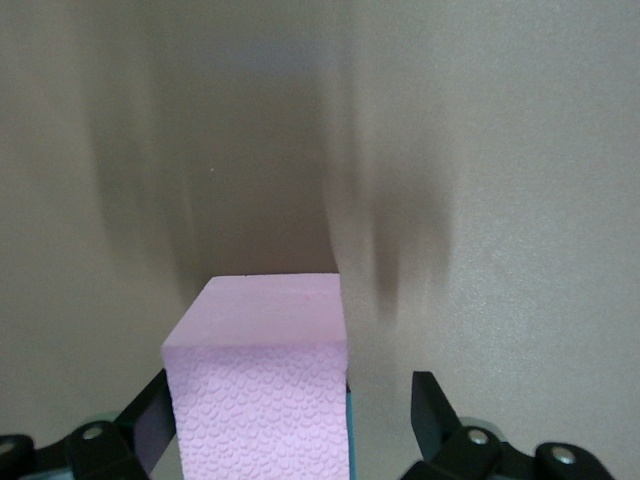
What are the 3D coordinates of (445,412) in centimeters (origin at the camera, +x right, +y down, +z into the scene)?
(3.8, 5.2, 11.9)

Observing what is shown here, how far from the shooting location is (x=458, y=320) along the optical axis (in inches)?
6.91

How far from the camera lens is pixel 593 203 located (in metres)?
0.15

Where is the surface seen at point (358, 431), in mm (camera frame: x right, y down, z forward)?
(18, 98, 202)

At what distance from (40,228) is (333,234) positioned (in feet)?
0.49

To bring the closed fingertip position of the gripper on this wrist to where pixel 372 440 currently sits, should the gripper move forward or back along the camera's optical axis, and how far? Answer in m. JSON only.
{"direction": "forward", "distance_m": 0.038}

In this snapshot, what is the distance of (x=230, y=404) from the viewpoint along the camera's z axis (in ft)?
0.41

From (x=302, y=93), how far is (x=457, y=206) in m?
0.08

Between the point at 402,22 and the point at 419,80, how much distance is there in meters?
0.02

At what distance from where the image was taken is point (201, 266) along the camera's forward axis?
0.620ft

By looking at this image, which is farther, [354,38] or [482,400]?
[482,400]

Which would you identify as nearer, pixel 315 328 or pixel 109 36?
pixel 315 328

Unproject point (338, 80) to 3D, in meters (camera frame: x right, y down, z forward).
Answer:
(0.006, -0.066, 0.155)

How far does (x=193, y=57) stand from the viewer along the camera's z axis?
0.16m

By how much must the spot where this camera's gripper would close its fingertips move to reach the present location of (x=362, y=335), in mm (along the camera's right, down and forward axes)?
(29, -19, 21)

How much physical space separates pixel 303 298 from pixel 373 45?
10.2 cm

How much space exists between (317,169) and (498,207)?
0.08 meters

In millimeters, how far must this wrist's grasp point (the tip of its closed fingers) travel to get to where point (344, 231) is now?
71

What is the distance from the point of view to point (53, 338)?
0.711 ft

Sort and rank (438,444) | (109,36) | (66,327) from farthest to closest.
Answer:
(66,327) → (109,36) → (438,444)

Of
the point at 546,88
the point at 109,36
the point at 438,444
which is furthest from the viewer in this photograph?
the point at 109,36

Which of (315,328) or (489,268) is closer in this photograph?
(315,328)

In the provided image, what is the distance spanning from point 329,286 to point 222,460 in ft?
0.24

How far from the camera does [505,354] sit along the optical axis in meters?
0.18

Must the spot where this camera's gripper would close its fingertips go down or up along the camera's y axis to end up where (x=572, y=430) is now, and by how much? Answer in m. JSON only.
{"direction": "down", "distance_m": 0.026}

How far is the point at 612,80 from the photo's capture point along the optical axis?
0.14 metres

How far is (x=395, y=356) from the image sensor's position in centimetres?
18.6
